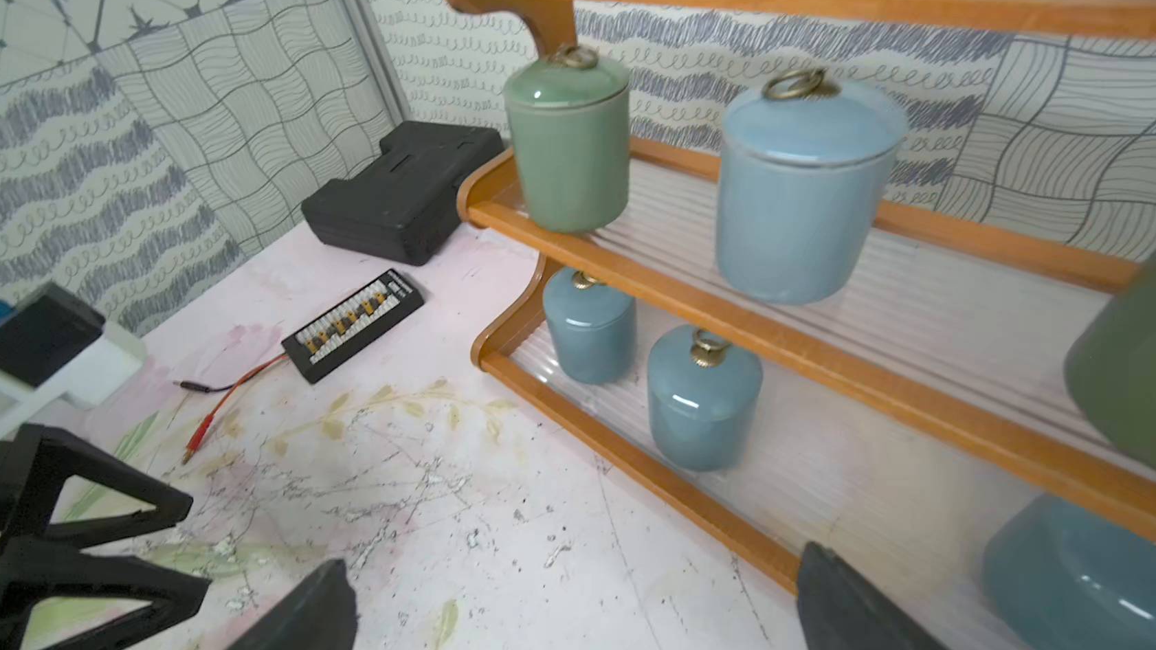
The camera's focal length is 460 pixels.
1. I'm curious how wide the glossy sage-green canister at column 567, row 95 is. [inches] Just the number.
2.9
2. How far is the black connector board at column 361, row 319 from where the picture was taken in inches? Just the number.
20.1
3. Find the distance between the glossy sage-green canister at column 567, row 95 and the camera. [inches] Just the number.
10.4
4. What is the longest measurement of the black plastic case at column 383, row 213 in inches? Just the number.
9.9
